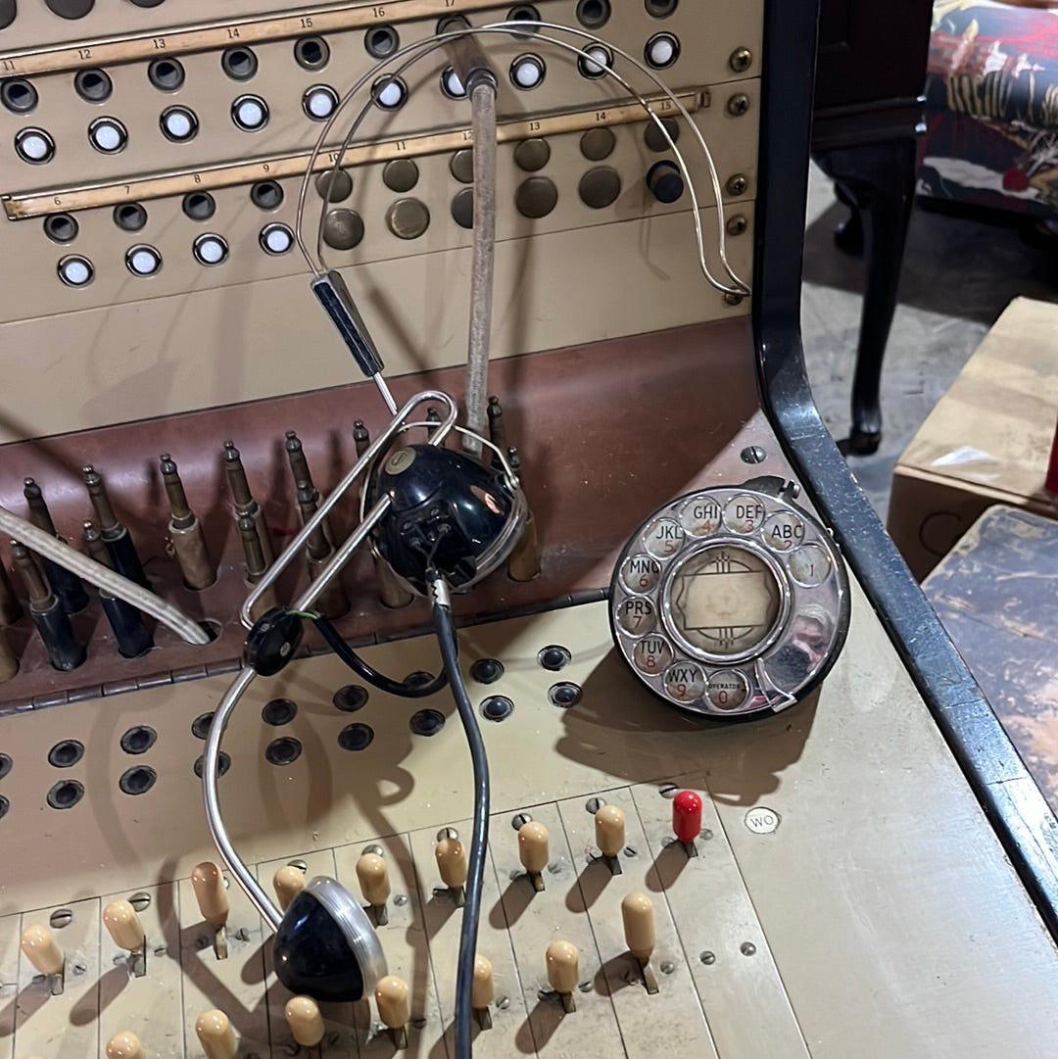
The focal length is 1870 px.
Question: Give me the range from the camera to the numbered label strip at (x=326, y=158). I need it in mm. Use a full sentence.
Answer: In camera coordinates, the numbered label strip at (x=326, y=158) has a depth of 702 mm.

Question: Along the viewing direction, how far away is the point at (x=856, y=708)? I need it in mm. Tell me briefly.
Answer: The scene depth at the point at (x=856, y=708) is 660 mm.

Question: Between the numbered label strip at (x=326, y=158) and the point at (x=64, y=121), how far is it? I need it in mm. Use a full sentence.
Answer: From the point at (x=64, y=121) to the numbered label strip at (x=326, y=158) it is 96 mm.

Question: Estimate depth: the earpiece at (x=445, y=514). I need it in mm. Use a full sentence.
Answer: The photo places the earpiece at (x=445, y=514) at a depth of 645 mm.

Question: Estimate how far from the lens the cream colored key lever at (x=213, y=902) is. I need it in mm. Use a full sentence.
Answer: Measured from the camera, the cream colored key lever at (x=213, y=902) is 609 mm away.

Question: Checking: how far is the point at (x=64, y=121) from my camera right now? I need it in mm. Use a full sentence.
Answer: The range from the camera to the point at (x=64, y=121) is 675 mm.

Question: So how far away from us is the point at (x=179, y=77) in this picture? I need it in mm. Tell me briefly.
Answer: The scene depth at the point at (x=179, y=77) is 675 mm.

